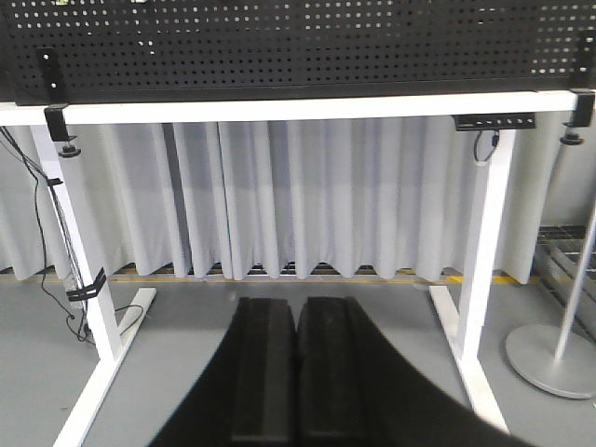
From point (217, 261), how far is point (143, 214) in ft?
1.09

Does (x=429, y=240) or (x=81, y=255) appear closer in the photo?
(x=81, y=255)

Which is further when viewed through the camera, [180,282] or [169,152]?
[180,282]

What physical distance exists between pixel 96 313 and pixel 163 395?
30.0cm

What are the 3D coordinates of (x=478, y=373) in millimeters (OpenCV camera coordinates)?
(508, 459, 1301)

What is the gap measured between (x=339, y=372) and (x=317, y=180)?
60.64 inches

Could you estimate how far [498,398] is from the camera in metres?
1.27

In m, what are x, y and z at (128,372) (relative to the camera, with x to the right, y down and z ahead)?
(-0.507, 0.492, 1.405)

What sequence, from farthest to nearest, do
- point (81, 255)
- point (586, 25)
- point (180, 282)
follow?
point (180, 282), point (81, 255), point (586, 25)

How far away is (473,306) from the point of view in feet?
4.13

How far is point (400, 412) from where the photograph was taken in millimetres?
71

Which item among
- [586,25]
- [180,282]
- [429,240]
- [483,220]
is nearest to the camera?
[586,25]

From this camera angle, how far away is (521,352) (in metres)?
1.37

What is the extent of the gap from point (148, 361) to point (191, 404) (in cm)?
150.3

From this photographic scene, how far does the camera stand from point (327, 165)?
5.215 ft

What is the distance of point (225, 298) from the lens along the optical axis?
1711 millimetres

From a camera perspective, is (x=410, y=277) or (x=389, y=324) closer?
(x=389, y=324)

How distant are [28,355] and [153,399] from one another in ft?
1.58

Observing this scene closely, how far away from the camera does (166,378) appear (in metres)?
1.38

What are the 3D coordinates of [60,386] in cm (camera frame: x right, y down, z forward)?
(-68.6, 51.6, 135.7)

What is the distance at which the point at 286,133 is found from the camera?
1547 millimetres

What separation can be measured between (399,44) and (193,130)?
0.95 meters

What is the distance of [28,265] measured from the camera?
6.013ft
